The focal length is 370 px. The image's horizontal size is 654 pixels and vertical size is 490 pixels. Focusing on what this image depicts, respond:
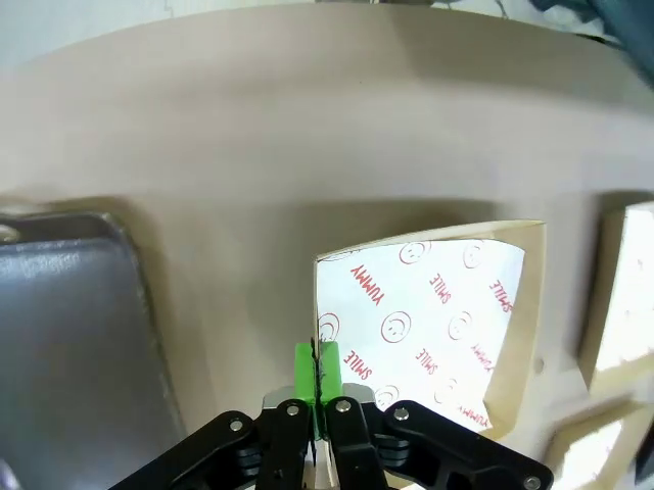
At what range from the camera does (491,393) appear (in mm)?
199

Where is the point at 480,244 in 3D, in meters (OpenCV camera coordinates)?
(0.079, -0.003, 0.178)

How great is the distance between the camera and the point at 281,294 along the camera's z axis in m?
0.211

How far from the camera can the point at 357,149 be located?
0.635 ft

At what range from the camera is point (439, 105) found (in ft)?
0.624

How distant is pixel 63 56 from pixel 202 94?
0.345 ft

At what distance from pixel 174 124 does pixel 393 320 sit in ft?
0.506

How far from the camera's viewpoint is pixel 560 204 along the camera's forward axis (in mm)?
208

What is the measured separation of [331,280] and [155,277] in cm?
11.3

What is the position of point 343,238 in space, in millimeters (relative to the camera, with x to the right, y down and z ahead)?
(10, -6, 205)

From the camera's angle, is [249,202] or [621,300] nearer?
[249,202]

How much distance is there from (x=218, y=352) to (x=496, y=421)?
0.182 metres

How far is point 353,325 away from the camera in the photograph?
0.539 ft

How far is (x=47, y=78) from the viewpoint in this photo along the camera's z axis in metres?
0.168

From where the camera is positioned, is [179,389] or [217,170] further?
[179,389]

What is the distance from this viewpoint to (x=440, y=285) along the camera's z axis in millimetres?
173

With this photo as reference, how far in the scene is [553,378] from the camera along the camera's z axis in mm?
243

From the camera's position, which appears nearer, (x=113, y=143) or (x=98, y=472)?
(x=113, y=143)

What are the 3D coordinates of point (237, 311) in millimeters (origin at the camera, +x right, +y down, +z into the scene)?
(-52, 37, 212)

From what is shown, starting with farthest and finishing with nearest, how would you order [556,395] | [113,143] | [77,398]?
[556,395], [77,398], [113,143]

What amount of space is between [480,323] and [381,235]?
7.3cm

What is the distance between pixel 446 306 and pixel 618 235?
0.141m

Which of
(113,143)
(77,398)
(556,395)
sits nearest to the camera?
(113,143)
